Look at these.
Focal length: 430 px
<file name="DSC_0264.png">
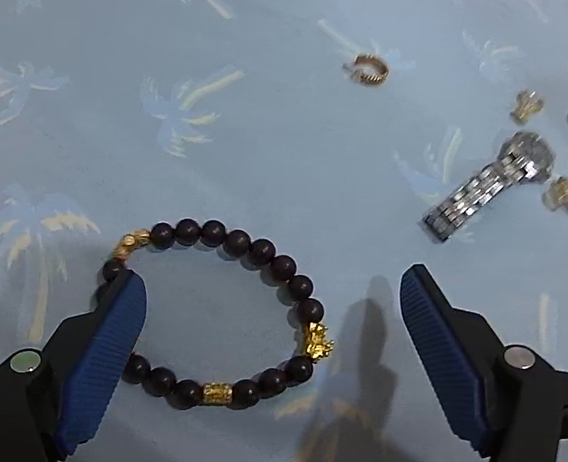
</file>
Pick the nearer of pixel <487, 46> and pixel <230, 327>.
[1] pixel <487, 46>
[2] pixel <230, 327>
[2]
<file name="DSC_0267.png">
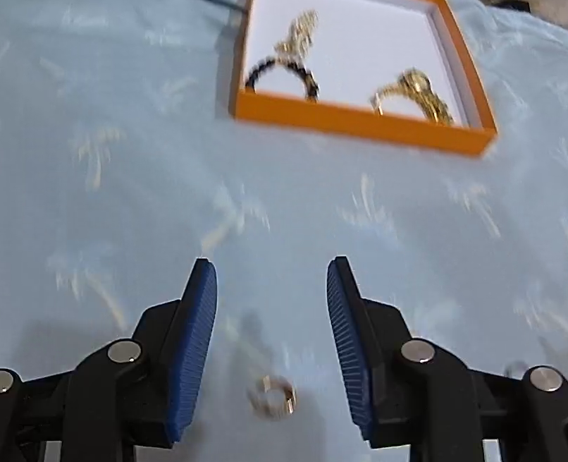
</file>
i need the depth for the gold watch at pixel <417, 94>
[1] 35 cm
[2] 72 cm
[1]
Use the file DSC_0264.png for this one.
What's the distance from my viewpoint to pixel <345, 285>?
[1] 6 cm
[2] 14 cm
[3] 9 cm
[2]
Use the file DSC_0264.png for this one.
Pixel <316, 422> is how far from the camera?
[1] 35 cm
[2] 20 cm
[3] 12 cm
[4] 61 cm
[3]
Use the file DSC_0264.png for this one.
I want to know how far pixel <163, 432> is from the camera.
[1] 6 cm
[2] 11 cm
[2]
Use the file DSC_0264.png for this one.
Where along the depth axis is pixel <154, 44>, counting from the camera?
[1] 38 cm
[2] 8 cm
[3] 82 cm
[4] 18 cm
[4]
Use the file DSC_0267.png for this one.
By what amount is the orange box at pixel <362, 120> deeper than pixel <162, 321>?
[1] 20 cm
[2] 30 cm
[1]
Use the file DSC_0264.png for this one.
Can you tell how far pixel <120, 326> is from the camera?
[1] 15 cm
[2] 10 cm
[2]
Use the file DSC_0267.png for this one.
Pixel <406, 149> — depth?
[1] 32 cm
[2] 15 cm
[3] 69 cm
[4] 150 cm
[1]
